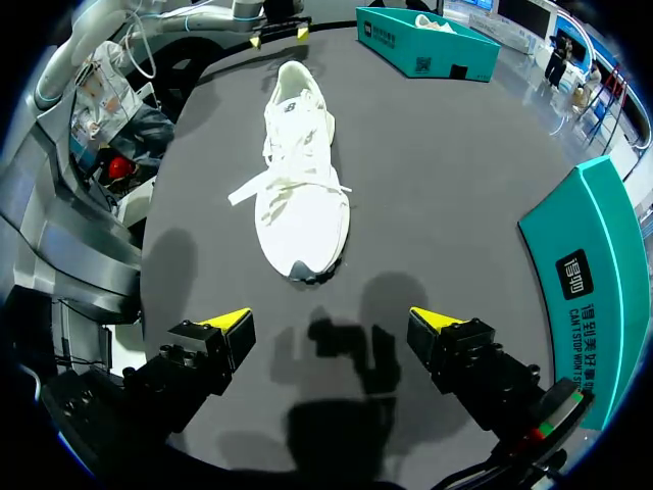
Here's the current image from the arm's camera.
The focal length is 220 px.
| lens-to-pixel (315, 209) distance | 20.3 centimeters |
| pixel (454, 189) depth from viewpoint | 26.3 centimeters |
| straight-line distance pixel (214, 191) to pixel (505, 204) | 45.8 centimeters |
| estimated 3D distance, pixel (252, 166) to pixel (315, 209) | 18.2 centimeters |
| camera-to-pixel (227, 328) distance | 8.0 centimeters |
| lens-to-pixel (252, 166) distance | 32.0 centimeters |
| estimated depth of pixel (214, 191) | 31.2 centimeters |
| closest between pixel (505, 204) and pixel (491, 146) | Pixel (505, 204) |
